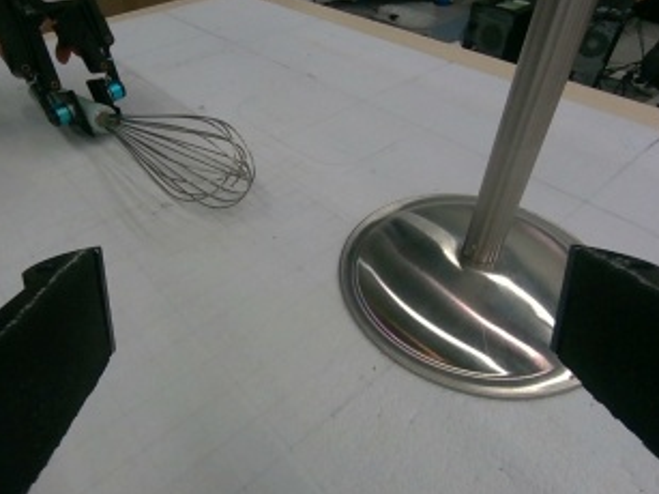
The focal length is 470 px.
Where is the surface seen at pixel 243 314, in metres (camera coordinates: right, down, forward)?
(-0.046, 0.036, 0.243)

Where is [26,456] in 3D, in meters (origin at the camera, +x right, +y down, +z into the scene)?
(-0.043, 0.030, 0.062)

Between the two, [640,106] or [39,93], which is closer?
[39,93]

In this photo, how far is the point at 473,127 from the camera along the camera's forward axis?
39.1 cm

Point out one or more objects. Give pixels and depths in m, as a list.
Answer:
- whisk (185, 155): 0.357 m

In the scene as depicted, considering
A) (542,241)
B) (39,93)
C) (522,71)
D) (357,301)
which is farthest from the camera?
(39,93)

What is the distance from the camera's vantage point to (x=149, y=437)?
0.19 m

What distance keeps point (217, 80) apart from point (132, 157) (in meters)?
0.15

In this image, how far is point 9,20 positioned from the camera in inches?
12.00

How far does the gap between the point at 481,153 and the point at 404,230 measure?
11.8 centimetres

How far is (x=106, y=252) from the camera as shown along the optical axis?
0.901 feet

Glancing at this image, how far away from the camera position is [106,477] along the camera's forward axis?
17.9 centimetres

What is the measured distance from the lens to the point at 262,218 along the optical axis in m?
0.30

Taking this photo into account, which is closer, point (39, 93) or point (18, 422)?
point (18, 422)

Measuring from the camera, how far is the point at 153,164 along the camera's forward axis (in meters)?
0.35

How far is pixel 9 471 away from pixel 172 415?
0.15m

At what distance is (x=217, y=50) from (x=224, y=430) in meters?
0.45

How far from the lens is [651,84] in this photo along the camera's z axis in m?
1.06
